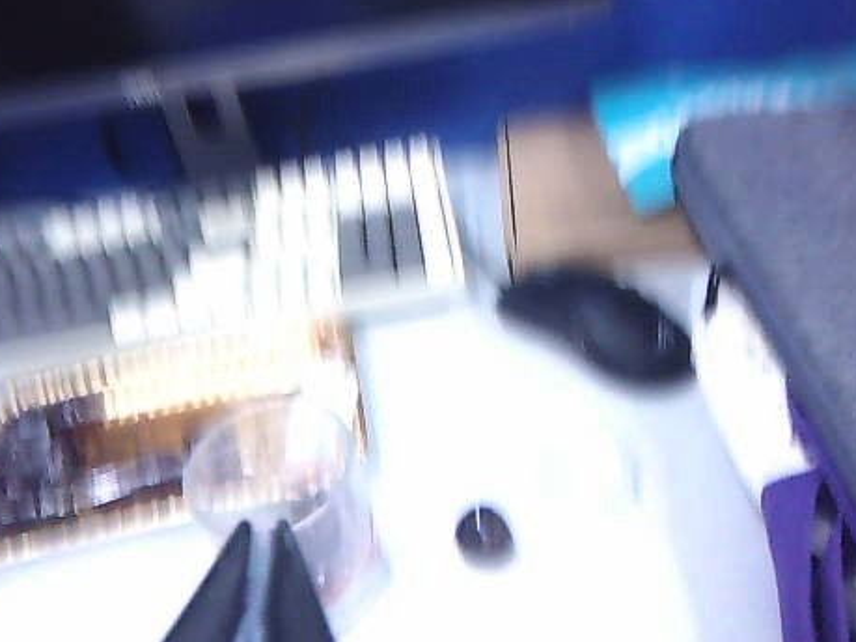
Considering only the image's vertical axis, to reach the mouse, which way does the cherry need to move?
Answer: up
Is the measured width of the cherry below 6.5 centimeters? (Y/N)
Answer: Y
